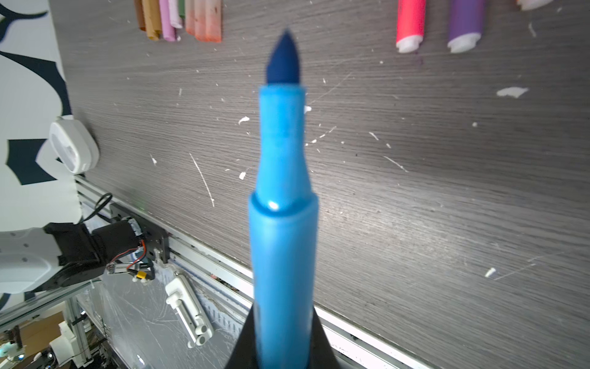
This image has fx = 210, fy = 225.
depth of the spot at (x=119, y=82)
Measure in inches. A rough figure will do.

I'd say 14 in.

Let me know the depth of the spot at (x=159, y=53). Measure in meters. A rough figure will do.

The spot at (x=159, y=53) sits about 0.28 m away.

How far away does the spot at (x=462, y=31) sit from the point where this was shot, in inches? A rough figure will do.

5 in.

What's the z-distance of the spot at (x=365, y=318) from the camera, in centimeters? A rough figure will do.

21 cm or so.

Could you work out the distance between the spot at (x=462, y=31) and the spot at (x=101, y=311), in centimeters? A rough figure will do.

That's roughly 105 cm.

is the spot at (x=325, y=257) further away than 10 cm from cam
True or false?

True

